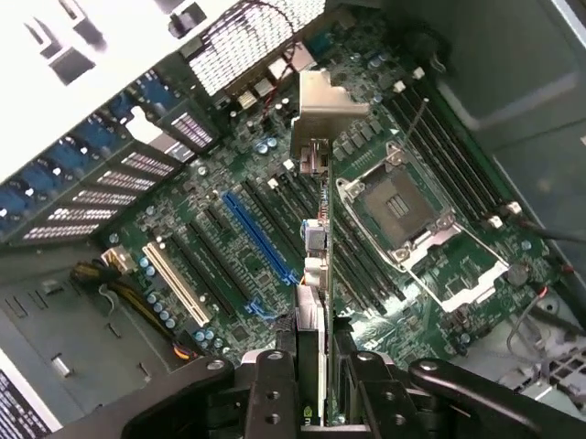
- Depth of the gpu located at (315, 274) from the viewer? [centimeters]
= 15.7
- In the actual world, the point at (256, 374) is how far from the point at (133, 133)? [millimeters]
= 174
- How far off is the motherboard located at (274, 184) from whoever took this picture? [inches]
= 11.8
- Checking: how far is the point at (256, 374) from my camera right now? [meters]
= 0.095
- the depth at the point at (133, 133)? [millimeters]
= 214
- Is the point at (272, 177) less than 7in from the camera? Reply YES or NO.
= NO
